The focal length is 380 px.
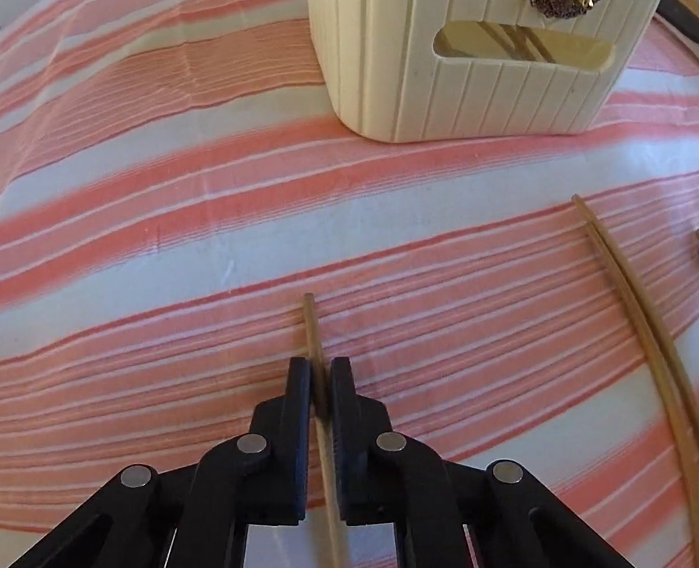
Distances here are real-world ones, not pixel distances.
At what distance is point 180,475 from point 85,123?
8.21 inches

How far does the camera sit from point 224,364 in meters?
0.125

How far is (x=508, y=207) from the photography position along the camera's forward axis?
0.153 m

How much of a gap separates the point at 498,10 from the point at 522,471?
0.143 meters

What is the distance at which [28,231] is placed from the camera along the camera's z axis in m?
0.141

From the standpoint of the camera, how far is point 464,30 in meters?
0.112

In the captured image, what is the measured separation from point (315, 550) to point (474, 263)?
0.120 m

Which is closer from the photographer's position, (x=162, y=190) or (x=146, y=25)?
(x=162, y=190)

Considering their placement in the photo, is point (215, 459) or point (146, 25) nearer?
point (215, 459)

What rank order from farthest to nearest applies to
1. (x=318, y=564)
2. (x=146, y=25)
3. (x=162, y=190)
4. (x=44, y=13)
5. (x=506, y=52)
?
(x=44, y=13) > (x=146, y=25) > (x=162, y=190) > (x=506, y=52) > (x=318, y=564)

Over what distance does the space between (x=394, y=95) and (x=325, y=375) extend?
0.364ft

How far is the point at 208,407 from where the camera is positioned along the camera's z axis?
0.391ft

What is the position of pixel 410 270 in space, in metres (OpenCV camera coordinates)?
(0.023, -0.005, 0.141)

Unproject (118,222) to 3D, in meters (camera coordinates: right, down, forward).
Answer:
(-0.103, -0.027, 0.144)

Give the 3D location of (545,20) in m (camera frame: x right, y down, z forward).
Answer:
(0.078, -0.099, 0.104)

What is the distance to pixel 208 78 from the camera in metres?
0.180

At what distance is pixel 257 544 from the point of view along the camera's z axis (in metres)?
0.102

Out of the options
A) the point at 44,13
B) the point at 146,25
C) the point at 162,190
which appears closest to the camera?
the point at 162,190

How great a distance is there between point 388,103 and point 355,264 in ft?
0.225

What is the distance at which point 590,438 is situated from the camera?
11.7cm

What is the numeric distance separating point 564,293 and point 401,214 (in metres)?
0.077

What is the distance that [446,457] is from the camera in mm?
116

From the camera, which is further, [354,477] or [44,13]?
[44,13]
